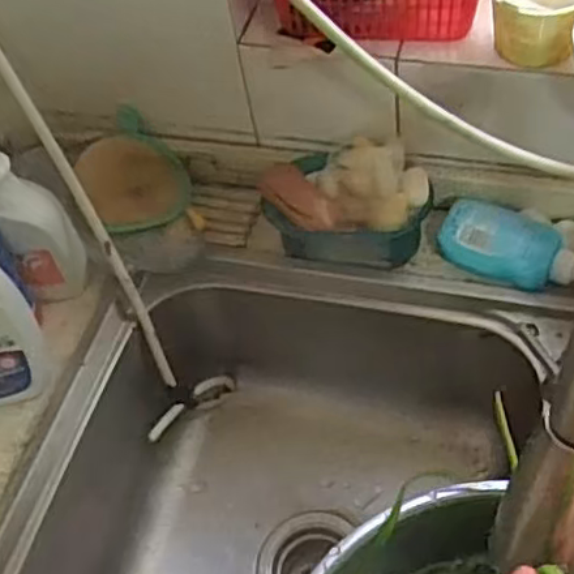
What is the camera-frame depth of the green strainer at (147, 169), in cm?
79.1
